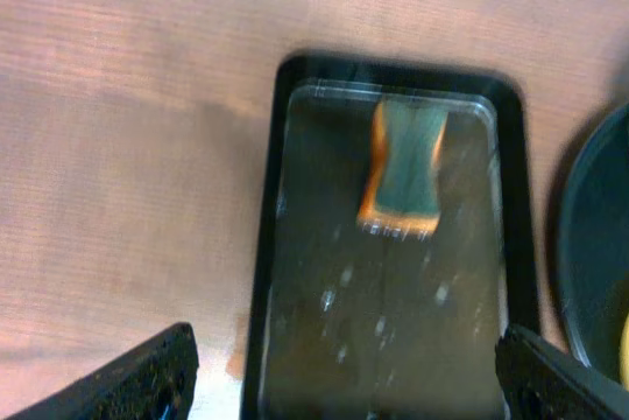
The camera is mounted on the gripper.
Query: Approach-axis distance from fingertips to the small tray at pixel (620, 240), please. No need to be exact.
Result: About 8 in.
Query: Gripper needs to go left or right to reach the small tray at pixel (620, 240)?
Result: The answer is right.
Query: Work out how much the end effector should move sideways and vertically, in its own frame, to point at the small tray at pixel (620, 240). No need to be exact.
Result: Go 9 in right and 3 in down.
